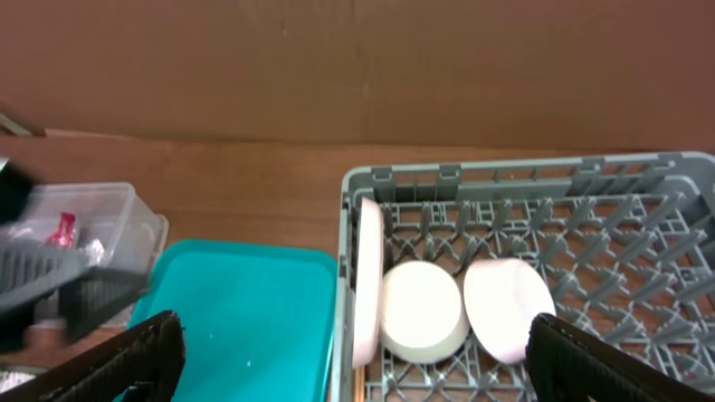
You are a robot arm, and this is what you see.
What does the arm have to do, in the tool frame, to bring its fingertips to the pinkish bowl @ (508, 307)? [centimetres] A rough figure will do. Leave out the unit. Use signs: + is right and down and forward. (16, 19, 23)
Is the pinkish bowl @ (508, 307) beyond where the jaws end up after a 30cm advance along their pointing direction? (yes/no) no
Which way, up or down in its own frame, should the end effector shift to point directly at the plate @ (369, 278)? down
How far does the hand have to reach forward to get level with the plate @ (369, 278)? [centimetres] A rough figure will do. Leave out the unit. 20
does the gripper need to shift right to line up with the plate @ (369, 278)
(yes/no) yes
